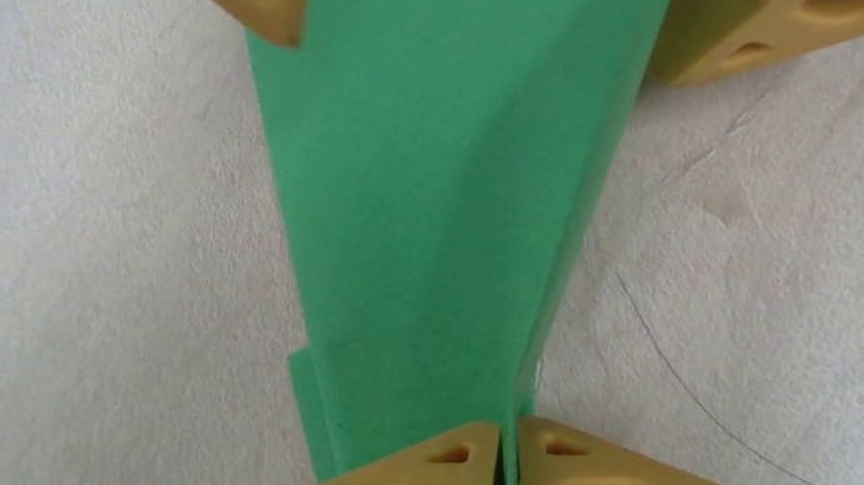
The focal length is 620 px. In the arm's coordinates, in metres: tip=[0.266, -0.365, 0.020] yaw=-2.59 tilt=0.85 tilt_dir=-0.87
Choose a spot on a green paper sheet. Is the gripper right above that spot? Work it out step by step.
Green paper sheet: pixel (447, 112)
Spot straight below the gripper: (508, 446)
Offset right in the picture ≈ -0.011 m
Offset up in the picture ≈ 0.060 m
Picture right, in the arm's axes = (cos(yaw), sin(yaw)) = (cos(-2.59), sin(-2.59)) = (-0.852, -0.524)
Picture up, in the arm's axes = (-sin(yaw), cos(yaw)) = (0.524, -0.852)
Move = offset right × picture right + offset up × picture up = -0.011 × (-0.852, -0.524) + 0.060 × (0.524, -0.852) = (0.041, -0.045) m
Target = tip + move = (0.266, -0.365) + (0.041, -0.045) = (0.307, -0.410) m
Distance to move = √(0.041² + (-0.045)²) = 0.061 m
Lined up (within 0.02 m)? 0.061 ≥ 0.02, so no
